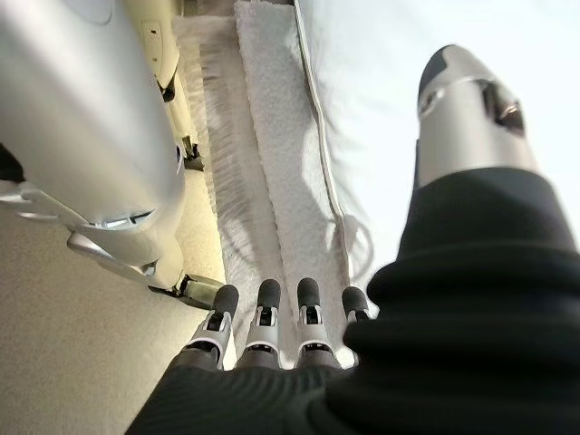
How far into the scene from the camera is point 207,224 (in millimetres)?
610

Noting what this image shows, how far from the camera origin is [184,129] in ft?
2.25

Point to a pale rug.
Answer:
(273, 154)
